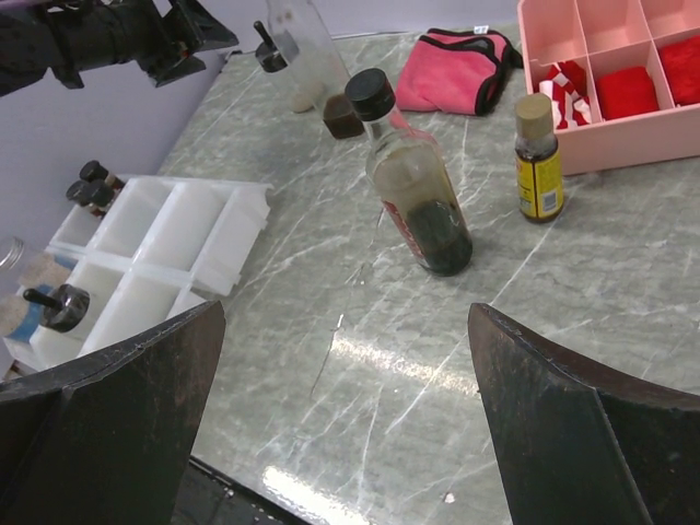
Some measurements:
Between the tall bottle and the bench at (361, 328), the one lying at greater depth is the bench.
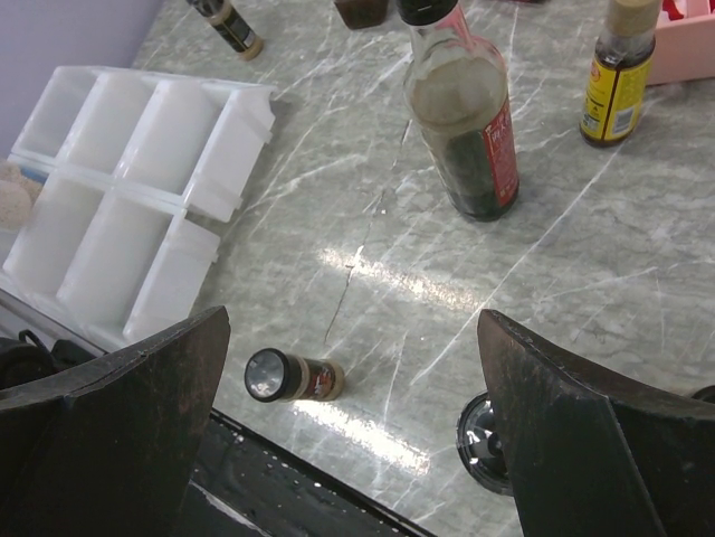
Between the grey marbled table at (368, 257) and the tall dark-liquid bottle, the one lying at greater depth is the grey marbled table.
